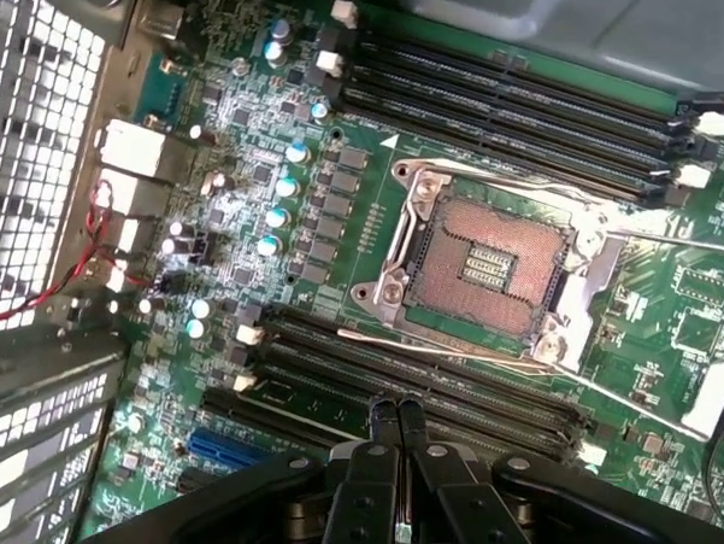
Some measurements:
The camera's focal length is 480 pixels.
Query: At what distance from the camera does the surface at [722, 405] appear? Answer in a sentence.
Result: The distance between the camera and the surface at [722, 405] comes out to 5.6 inches.
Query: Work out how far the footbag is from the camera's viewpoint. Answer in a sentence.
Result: The camera can't see the footbag from here.
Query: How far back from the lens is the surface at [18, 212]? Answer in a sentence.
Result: Relative to the camera, the surface at [18, 212] sits at a depth of 6.3 inches.
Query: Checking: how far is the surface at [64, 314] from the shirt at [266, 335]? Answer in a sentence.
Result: This photo doesn't show any shirt.
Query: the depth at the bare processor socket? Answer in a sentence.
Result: The distance between the camera and the bare processor socket comes out to 8.0 inches.
